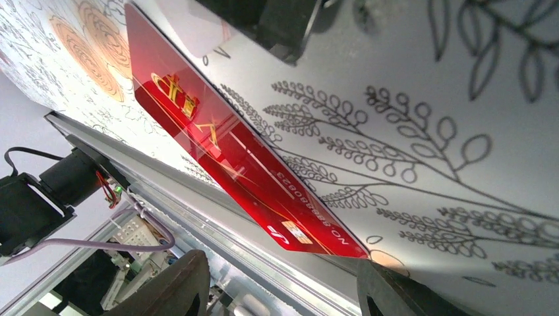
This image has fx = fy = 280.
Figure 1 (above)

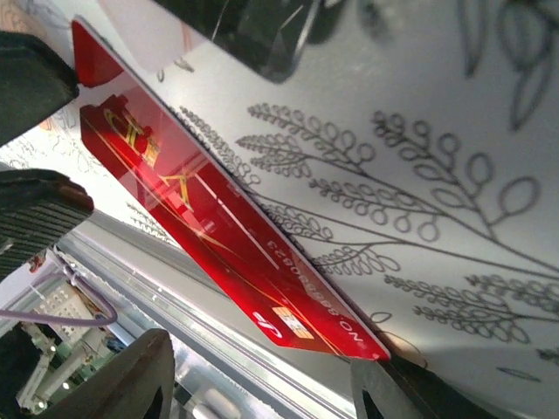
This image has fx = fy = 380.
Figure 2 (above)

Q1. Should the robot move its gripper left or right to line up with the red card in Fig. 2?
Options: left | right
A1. left

